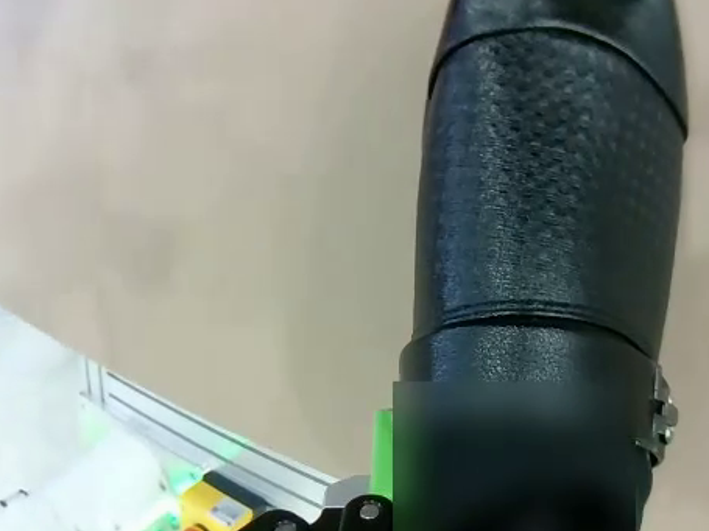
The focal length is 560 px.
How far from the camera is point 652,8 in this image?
5.11 inches

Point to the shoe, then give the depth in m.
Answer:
(553,196), 0.118 m

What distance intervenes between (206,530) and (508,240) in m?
0.51

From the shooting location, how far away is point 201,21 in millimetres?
285

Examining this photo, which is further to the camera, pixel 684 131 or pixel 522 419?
pixel 684 131

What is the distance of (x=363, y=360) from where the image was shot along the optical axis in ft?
0.90

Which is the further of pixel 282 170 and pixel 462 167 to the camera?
pixel 282 170

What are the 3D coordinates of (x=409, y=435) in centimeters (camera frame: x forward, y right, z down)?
(11.1, 1.1, 3.5)

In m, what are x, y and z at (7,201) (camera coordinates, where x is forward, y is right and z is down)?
(0.437, -0.310, -0.058)

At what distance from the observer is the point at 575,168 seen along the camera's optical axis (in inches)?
4.66

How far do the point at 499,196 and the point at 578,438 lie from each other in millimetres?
54

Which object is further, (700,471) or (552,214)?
(700,471)

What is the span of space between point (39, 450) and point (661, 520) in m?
1.84

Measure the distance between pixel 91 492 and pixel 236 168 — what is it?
1.477ft

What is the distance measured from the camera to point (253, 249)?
29.5 centimetres

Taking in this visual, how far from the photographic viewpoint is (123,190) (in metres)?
0.34

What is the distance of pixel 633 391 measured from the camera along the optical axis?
0.357 feet

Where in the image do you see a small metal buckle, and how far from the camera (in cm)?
[661, 416], 11.7 cm

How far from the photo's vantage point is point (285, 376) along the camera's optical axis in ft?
0.99
